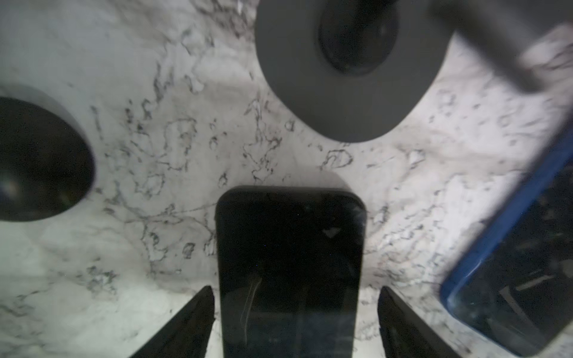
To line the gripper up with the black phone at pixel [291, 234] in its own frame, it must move 2.5 cm up.
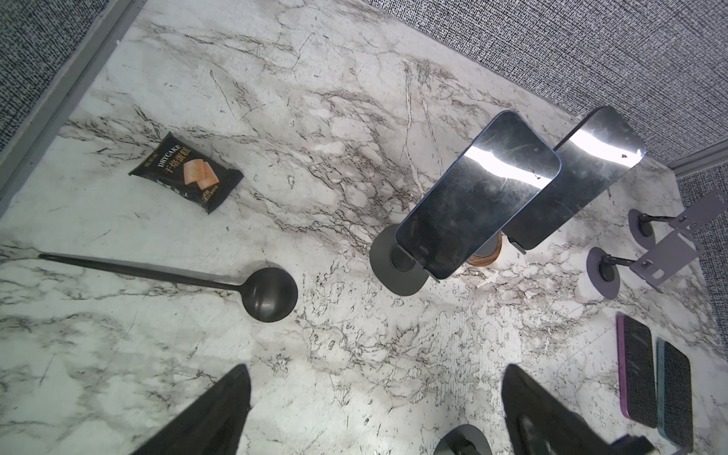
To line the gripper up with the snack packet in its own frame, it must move 3.3 cm up.
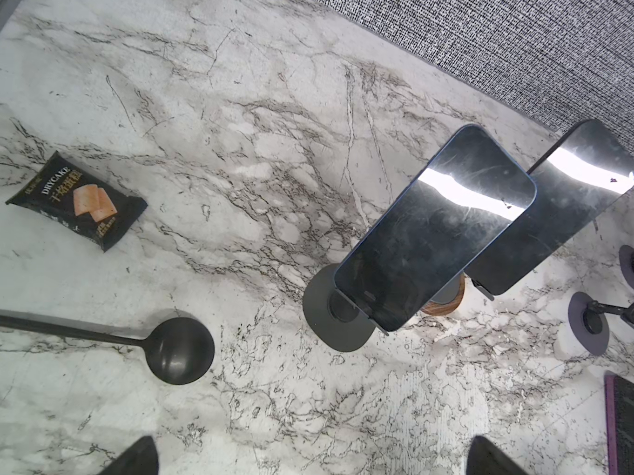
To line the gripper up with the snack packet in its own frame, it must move 3.2 cm up.
